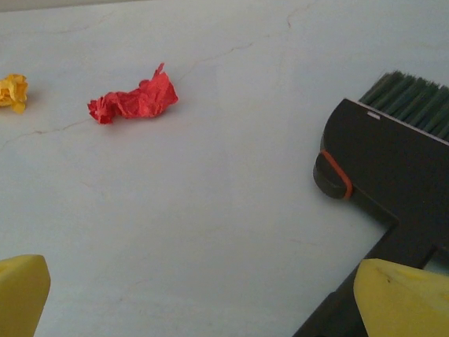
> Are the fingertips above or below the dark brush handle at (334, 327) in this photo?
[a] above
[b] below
[a]
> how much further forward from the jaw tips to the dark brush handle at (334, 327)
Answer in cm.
1.0 cm.
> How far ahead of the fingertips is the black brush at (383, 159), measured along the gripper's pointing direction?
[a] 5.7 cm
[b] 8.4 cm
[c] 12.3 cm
[b]
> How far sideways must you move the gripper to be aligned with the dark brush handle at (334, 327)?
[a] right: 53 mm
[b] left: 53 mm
[a]
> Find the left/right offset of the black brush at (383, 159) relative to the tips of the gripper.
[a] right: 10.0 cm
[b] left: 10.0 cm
[a]
